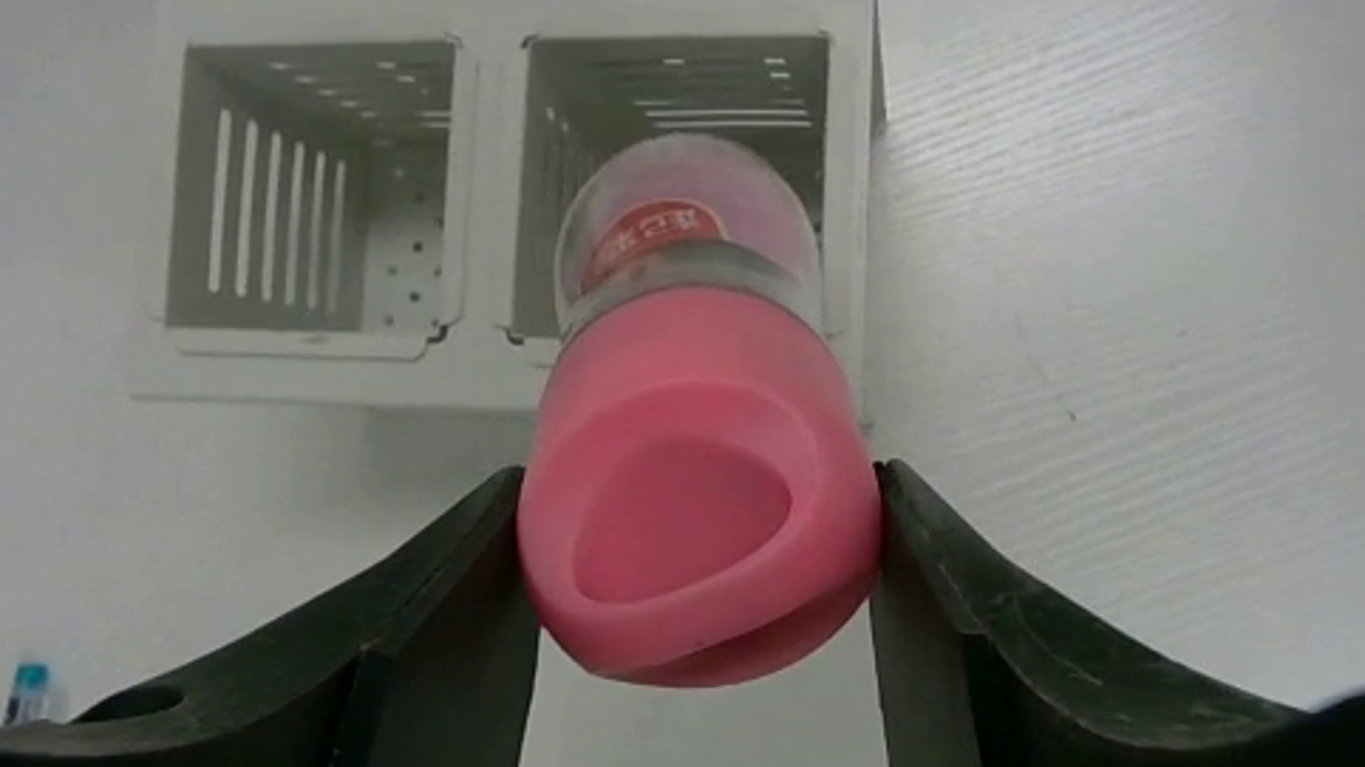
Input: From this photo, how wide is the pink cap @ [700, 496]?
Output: 4 centimeters.
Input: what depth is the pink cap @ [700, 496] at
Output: 12 centimeters.
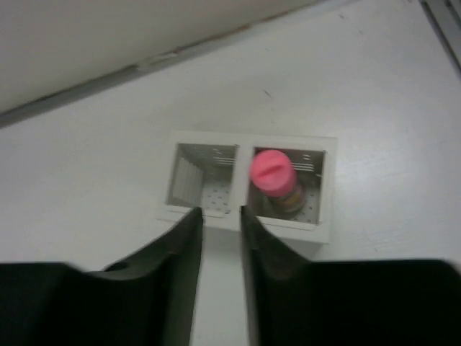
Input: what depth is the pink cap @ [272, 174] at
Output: 27 centimeters.
